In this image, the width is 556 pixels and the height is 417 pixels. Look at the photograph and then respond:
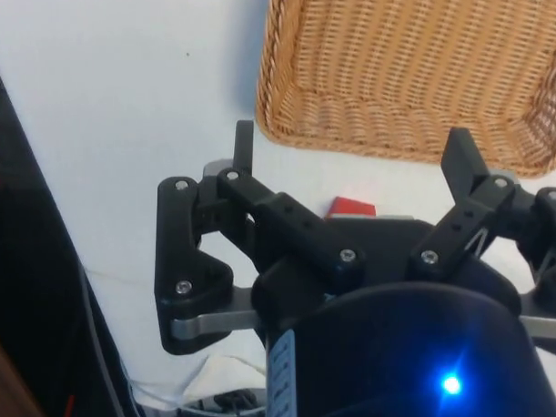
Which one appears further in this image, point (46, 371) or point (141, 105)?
point (46, 371)

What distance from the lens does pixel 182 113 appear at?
56.1 centimetres

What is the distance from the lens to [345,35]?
0.493 metres

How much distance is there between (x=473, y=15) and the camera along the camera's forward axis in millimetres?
483

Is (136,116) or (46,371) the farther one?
(46,371)

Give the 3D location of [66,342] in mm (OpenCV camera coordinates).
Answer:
(-486, 309, 1285)

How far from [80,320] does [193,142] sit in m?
0.939

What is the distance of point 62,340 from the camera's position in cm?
131.3

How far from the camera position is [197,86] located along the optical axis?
542 millimetres

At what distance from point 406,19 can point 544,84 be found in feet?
0.498

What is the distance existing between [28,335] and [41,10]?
3.442 ft

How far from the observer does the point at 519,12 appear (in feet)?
1.582

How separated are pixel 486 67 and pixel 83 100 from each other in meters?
0.387

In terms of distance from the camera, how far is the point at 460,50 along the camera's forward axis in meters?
0.503

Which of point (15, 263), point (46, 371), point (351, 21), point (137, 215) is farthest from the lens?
point (15, 263)

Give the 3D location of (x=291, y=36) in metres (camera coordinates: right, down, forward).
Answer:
(0.012, -0.148, 0.480)

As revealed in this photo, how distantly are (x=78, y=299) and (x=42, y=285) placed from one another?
0.107 m

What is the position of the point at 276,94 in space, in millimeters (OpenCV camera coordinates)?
(-2, -100, 485)

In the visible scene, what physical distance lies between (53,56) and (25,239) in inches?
45.20

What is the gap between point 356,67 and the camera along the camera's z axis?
0.513 m

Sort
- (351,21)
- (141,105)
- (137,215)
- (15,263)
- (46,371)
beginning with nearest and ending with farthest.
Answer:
(351,21) < (141,105) < (137,215) < (46,371) < (15,263)

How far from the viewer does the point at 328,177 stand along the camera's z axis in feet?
2.020

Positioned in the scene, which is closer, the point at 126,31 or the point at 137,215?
the point at 126,31
